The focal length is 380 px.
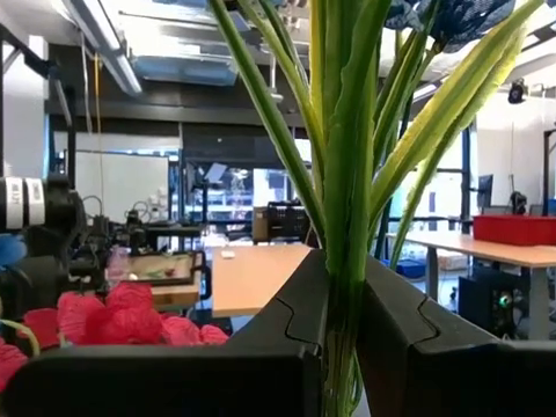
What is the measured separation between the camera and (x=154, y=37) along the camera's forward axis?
3434 mm

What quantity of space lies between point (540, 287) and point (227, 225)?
10.659 feet

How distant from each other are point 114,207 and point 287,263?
2.703m

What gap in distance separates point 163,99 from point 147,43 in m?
1.096

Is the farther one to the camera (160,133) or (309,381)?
(160,133)

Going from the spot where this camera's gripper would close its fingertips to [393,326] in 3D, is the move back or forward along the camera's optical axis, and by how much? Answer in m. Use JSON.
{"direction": "back", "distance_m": 0.042}

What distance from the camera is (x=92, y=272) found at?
1459 millimetres

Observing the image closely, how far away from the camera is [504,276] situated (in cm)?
302.3

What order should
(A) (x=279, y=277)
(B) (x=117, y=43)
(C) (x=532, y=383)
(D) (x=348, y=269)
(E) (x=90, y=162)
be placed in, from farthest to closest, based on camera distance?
(E) (x=90, y=162)
(B) (x=117, y=43)
(A) (x=279, y=277)
(D) (x=348, y=269)
(C) (x=532, y=383)

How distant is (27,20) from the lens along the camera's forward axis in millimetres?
4253

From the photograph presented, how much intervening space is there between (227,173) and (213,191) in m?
0.293

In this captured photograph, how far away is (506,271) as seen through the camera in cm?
311.0

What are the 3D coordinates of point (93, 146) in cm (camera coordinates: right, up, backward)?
(-207.3, 70.0, -439.5)

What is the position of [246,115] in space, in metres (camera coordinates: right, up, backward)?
(-0.396, 1.188, -4.820)

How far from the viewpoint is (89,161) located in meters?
4.328

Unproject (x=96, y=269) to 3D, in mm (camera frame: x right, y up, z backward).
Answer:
(-671, -226, -1454)

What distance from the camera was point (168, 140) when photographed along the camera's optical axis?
4624 millimetres

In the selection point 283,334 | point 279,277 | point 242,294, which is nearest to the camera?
point 283,334

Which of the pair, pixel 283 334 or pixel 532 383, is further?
pixel 283 334

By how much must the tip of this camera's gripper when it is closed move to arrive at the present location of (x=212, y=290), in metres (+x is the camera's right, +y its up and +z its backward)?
(-0.297, -0.332, -1.533)

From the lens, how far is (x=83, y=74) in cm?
457.8

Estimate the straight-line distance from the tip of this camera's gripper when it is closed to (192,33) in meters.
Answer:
3.738

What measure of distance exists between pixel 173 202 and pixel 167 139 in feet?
2.573

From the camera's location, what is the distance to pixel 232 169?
469.5 cm

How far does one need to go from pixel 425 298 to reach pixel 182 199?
14.894ft

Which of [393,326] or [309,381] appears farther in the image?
[393,326]

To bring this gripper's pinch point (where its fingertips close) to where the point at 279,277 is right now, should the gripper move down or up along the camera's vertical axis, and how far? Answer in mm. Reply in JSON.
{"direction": "down", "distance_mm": 324}
